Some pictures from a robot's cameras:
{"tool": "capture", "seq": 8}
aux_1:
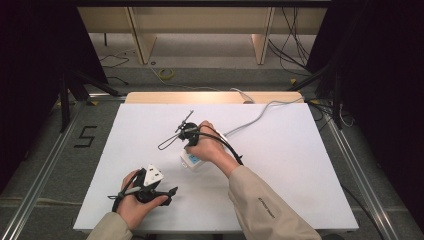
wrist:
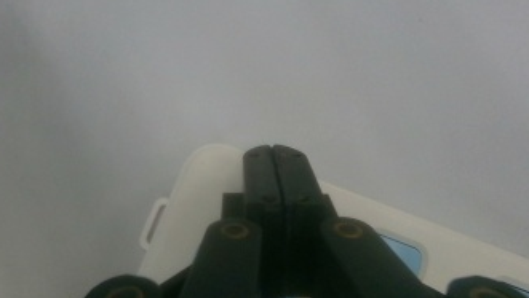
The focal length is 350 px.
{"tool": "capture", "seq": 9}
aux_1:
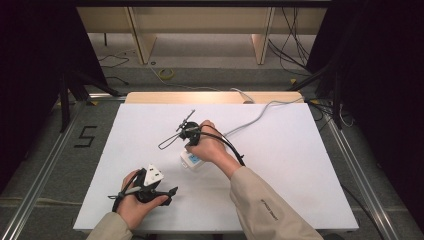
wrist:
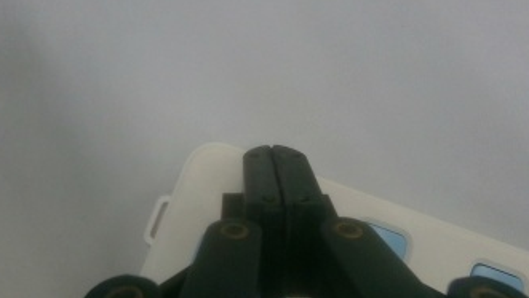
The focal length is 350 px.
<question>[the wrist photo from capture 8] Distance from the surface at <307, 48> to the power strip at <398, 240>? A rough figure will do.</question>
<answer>That's roughly 89mm.</answer>
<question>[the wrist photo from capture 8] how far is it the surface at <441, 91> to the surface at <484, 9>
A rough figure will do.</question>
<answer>48mm or so.</answer>
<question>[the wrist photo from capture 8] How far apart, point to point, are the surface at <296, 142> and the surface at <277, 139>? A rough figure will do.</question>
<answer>Estimated: 8mm.</answer>
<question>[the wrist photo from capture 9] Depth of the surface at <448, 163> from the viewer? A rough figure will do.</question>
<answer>Looks like 165mm.</answer>
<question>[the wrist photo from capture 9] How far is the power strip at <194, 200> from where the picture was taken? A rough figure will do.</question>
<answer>I'd say 122mm.</answer>
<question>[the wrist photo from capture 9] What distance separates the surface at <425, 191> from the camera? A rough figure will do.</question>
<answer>Close to 162mm.</answer>
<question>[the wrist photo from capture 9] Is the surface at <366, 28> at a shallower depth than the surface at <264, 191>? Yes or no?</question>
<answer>No.</answer>
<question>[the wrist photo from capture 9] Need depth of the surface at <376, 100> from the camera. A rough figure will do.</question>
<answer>The surface at <376, 100> sits about 168mm away.</answer>
